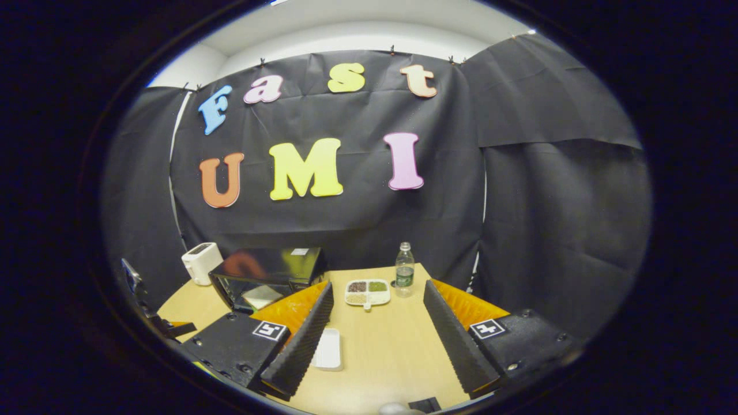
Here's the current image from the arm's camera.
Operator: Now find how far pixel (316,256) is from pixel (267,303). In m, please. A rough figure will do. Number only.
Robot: 0.23
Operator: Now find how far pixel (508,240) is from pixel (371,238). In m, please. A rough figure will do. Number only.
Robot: 0.63
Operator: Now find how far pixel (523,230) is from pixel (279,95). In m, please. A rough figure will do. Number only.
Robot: 1.35
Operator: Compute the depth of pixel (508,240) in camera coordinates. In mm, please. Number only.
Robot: 645
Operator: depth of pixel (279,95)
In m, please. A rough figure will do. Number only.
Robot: 0.71
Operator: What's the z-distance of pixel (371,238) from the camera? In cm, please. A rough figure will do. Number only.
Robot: 84
